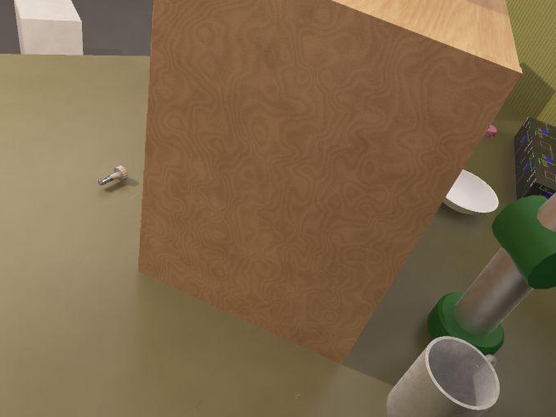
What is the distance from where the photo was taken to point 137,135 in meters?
0.677

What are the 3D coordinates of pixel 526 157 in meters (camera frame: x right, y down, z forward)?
(0.474, -0.097, 0.851)

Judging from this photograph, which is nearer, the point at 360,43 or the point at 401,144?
the point at 360,43

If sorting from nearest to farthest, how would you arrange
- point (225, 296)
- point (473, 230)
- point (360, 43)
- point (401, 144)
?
1. point (360, 43)
2. point (401, 144)
3. point (225, 296)
4. point (473, 230)

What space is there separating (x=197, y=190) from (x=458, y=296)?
0.337 metres

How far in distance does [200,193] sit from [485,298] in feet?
1.013

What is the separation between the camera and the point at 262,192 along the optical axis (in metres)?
0.375

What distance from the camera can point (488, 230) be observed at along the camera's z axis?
710 mm

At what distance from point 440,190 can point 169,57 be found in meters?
0.218

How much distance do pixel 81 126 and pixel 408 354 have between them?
535 mm

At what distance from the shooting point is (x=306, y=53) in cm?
29.6

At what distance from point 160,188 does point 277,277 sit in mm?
135

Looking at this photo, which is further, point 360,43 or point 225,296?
point 225,296

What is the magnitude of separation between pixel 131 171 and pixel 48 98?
0.664 feet

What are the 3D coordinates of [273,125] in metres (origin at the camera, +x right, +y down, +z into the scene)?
(-0.003, -0.061, 0.336)

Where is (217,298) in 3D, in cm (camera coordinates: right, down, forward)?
(-6.3, 9.4, 47.7)

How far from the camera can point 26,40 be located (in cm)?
165.7

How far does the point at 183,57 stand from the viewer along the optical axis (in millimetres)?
330

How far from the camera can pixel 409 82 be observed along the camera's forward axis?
284 mm

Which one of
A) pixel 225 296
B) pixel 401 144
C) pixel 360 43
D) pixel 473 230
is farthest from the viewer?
pixel 473 230

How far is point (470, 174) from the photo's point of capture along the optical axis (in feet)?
2.538

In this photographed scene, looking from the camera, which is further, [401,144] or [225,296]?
[225,296]

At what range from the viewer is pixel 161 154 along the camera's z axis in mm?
390
